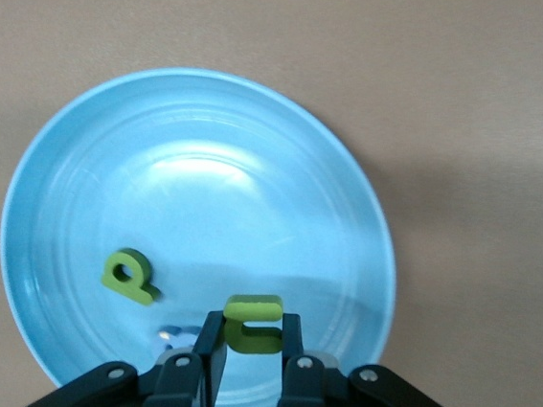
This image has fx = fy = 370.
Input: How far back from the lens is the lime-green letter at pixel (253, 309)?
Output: In this image, the depth of the lime-green letter at pixel (253, 309) is roughly 5.9 inches.
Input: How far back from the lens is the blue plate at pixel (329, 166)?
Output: In this image, the depth of the blue plate at pixel (329, 166) is roughly 6.7 inches.
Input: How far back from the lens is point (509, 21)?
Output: In this image, the depth of point (509, 21) is roughly 6.5 inches.
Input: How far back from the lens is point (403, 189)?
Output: In this image, the depth of point (403, 189) is roughly 7.2 inches.
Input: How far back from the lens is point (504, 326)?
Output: In this image, the depth of point (504, 326) is roughly 7.4 inches.
